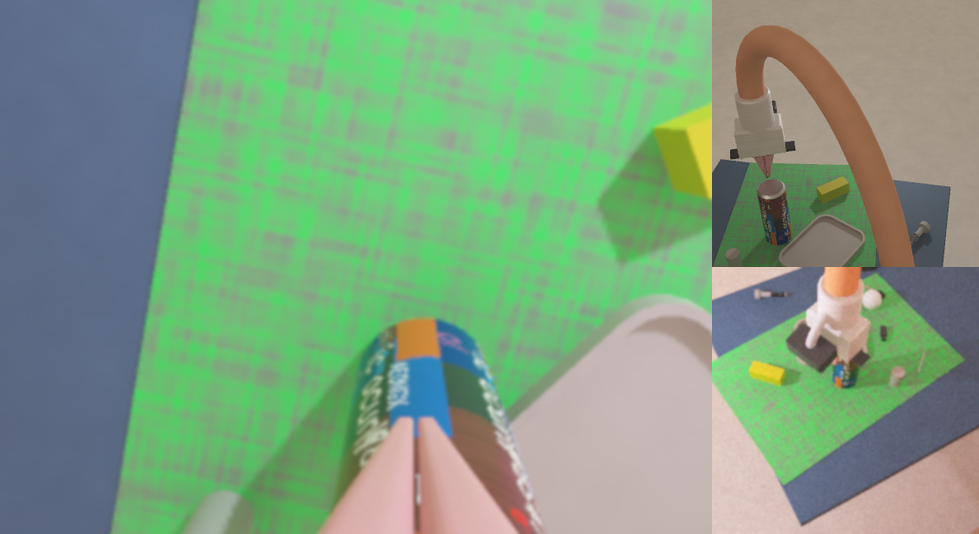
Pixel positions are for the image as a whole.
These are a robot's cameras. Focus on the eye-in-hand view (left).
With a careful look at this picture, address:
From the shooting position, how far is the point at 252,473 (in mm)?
253

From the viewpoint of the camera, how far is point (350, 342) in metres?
0.23

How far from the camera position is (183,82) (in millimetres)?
217

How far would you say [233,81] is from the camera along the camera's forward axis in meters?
0.21

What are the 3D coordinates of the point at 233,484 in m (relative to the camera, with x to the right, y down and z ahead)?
(-0.050, 0.090, 0.255)

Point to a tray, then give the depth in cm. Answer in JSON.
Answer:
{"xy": [665, 468], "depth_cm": 23.4}

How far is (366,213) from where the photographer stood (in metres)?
0.22

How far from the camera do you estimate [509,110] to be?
0.21m

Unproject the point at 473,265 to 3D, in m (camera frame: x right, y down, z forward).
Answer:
(0.046, -0.001, 0.223)

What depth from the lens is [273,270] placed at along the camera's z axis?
230mm

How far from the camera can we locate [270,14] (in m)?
0.21
